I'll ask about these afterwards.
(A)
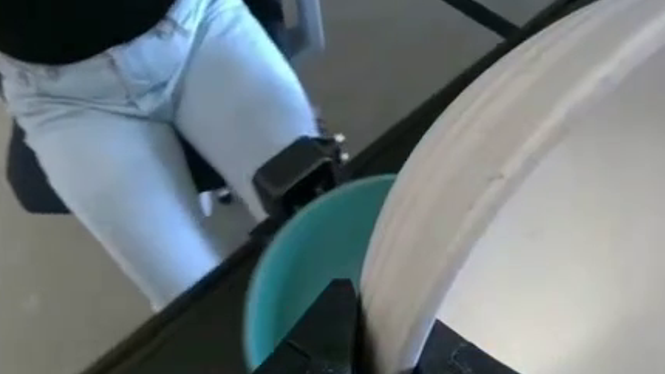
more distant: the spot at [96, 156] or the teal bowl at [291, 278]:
the spot at [96, 156]
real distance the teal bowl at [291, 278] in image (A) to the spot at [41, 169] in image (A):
67.5 centimeters
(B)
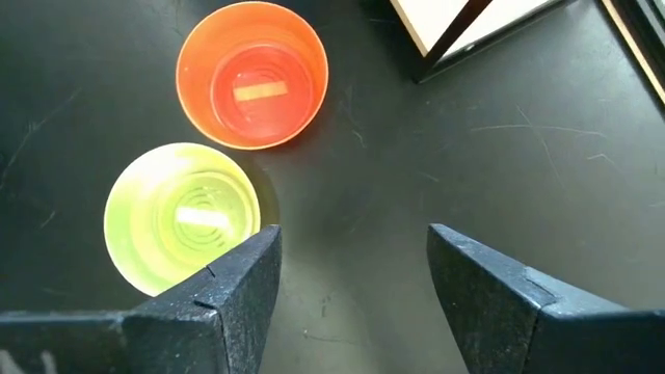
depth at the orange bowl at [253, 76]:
30.2 centimeters
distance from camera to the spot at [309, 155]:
30.1 centimeters
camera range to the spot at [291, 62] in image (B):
30.2 centimeters
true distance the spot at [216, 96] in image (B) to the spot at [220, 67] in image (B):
2.6 centimeters
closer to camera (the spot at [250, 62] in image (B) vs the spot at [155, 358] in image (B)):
the spot at [155, 358] in image (B)
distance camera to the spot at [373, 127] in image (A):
139.6 centimeters
